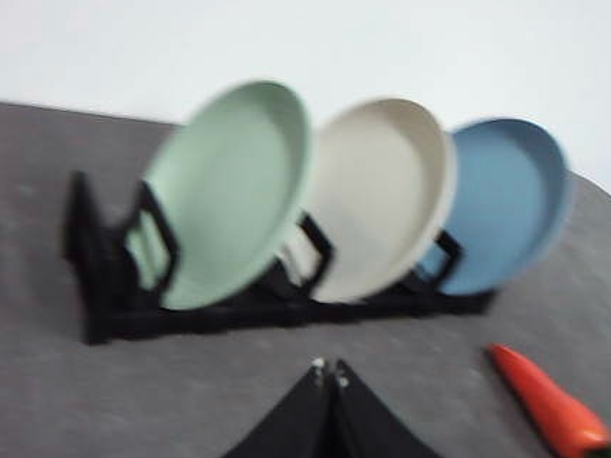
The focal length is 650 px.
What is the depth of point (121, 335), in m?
0.487
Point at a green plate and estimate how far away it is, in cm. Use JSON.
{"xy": [227, 177], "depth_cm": 55.6}
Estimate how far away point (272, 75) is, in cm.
87.3
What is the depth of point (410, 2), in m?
0.879
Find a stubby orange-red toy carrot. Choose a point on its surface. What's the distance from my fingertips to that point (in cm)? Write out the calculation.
Where the fingertips would meet: at (329, 382), depth: about 13.3 cm
Stubby orange-red toy carrot: at (572, 430), depth: about 50.1 cm
Forward = object depth - fingertip depth = 50.1 - 13.3 = 36.8 cm
Right of the fingertips: about 18.6 cm
Down from the fingertips: about 11.1 cm
Distance = sqrt(forward^2 + right^2 + down^2) = sqrt(36.8^2 + 18.6^2 + 11.1^2) = 42.7 cm
